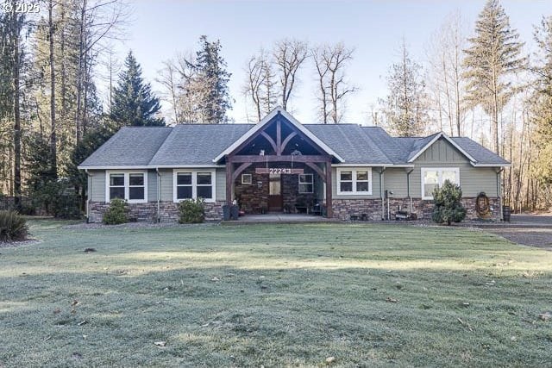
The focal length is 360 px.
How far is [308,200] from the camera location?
19.2m

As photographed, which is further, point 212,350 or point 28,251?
point 28,251

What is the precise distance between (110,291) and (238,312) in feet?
6.39

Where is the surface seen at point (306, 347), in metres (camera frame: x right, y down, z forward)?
(0.25, 1.35, 3.00)

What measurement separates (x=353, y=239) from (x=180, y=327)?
710 cm

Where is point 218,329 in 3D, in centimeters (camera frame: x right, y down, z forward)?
(-53, 136, 338)

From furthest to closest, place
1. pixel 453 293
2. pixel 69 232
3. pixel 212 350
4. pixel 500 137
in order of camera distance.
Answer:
pixel 500 137 > pixel 69 232 > pixel 453 293 > pixel 212 350

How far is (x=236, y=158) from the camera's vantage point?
1498cm

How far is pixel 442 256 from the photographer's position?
723 cm

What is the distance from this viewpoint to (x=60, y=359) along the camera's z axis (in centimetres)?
285

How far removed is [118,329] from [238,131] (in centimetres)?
1675

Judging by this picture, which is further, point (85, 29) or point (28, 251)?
point (85, 29)

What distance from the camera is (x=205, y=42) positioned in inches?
1332

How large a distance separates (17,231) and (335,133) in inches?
580

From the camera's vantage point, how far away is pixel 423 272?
225 inches

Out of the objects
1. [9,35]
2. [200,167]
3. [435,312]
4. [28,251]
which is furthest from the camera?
[9,35]

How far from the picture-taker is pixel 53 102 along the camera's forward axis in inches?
885

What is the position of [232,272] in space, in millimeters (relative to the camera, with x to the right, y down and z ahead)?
(-679, 1385, 5660)

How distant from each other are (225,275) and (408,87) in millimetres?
28182

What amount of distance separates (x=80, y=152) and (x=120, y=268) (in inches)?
653

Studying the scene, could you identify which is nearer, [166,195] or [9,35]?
[166,195]

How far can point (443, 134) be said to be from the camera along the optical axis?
16609 mm

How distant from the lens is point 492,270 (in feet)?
19.5
